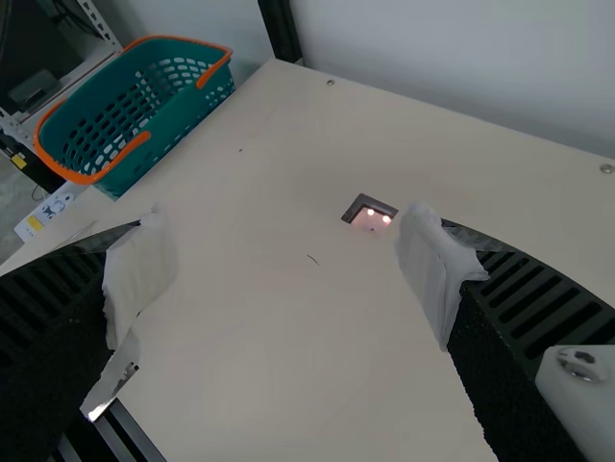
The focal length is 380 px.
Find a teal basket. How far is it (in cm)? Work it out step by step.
Location: (183, 134)
Endpoints: (62, 175), (203, 43)
Apparent size = sqrt((203 - 62)**2 + (175 - 43)**2) = 193 px
Actual size ~ 38.4 cm
Distance = focal length * actual size / apparent size = 380 * 38.4 / 193 = 75.6 cm
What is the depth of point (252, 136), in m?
0.654
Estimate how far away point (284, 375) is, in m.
0.436
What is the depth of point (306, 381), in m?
0.427
